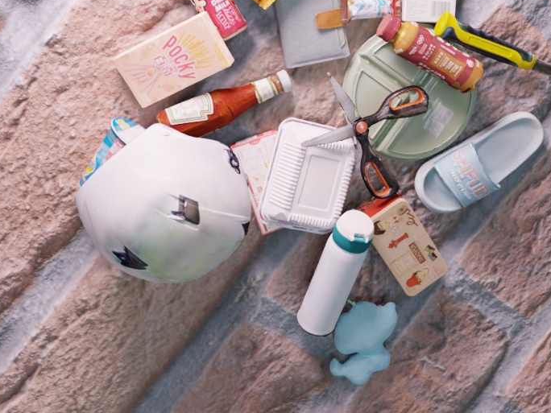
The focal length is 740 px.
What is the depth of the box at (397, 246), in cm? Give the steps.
Opposite edges: (372, 199), (429, 285)
Actual span across the view ≈ 17.1 cm
Span in pixels = √((429 − 372)² + (285 − 199)²) = 103 px
Distance from the camera = focal length × actual span ÷ span in pixels = 740 × 17.1 ÷ 103 = 122.9 cm
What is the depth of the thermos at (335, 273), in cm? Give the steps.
Opposite edges: (362, 211), (310, 333)
Actual span across the view ≈ 21.2 cm
Span in pixels = √((362 − 310)² + (333 − 211)²) = 133 px
Distance from the camera = focal length × actual span ÷ span in pixels = 740 × 21.2 ÷ 133 = 118.0 cm
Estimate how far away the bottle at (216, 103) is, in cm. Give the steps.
Opposite edges: (158, 122), (287, 71)
Actual span across the view ≈ 20.9 cm
Span in pixels = √((287 − 158)² + (122 − 71)²) = 139 px
Distance from the camera = focal length × actual span ÷ span in pixels = 740 × 20.9 ÷ 139 = 111.3 cm
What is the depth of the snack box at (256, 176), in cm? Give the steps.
Opposite edges: (248, 137), (281, 228)
Actual span across the view ≈ 15.4 cm
Span in pixels = √((281 − 248)² + (228 − 137)²) = 97 px
Distance from the camera = focal length × actual span ÷ span in pixels = 740 × 15.4 ÷ 97 = 117.5 cm
